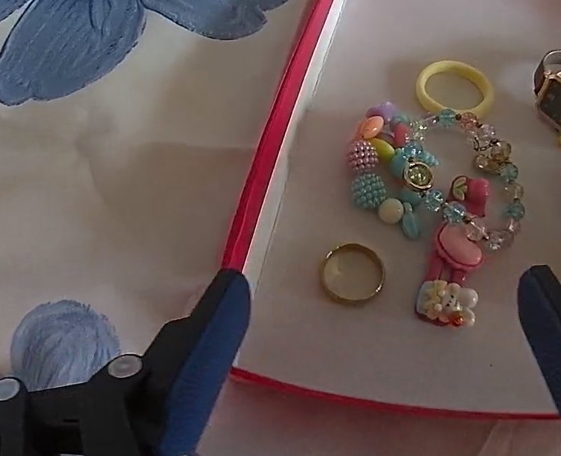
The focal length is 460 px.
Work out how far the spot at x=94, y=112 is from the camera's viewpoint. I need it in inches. Approx. 7.8 in
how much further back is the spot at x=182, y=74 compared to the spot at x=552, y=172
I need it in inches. Approx. 1.1 in
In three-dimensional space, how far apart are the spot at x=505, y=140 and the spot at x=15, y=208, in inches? Approx. 8.7 in
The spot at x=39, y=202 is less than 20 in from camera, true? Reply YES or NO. YES
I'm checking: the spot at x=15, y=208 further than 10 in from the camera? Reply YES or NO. NO
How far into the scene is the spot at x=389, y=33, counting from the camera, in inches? Approx. 8.8 in
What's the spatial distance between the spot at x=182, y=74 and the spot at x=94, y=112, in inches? Approx. 1.8 in
